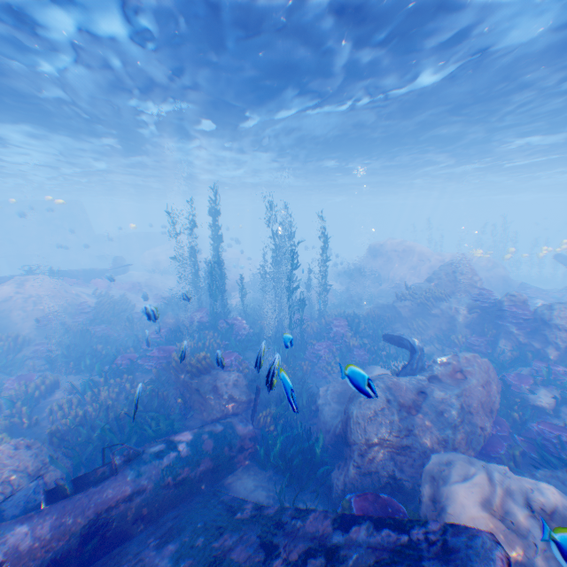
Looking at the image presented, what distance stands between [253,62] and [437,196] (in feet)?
166

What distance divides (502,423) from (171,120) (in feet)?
68.0

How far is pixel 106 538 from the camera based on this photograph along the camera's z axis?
202 inches

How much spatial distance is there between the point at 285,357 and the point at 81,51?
46.7ft

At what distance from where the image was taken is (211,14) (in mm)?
8570

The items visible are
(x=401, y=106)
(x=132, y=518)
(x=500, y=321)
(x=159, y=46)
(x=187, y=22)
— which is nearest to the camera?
(x=132, y=518)

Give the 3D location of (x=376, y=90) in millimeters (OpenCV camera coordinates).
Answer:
(4368, -9006, 13250)

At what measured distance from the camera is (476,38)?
9.74 meters

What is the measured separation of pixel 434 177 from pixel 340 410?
112 feet

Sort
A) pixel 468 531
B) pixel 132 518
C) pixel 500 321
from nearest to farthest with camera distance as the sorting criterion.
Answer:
1. pixel 468 531
2. pixel 132 518
3. pixel 500 321

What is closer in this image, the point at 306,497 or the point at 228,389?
the point at 306,497

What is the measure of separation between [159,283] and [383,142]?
25.6 m

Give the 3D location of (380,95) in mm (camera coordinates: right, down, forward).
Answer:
(4681, -9084, 13680)

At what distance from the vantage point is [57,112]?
15.3 metres

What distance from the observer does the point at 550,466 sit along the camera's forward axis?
7.38 m

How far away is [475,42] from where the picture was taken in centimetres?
997

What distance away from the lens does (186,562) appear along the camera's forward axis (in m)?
4.73

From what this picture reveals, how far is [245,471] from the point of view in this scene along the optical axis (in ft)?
24.7

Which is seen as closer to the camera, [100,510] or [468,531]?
[468,531]

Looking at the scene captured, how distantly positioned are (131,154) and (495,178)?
40672mm

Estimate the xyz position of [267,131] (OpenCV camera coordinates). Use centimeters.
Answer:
(-106, -984, 1836)

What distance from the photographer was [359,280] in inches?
1104

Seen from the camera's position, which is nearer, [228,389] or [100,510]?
[100,510]
